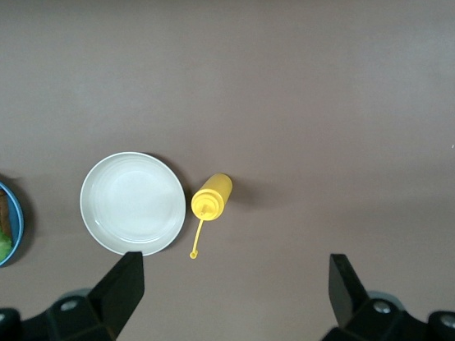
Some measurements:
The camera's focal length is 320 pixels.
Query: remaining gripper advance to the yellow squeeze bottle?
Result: 0.285 meters ahead.
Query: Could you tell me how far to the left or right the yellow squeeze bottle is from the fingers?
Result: About 0.058 meters left, I think.
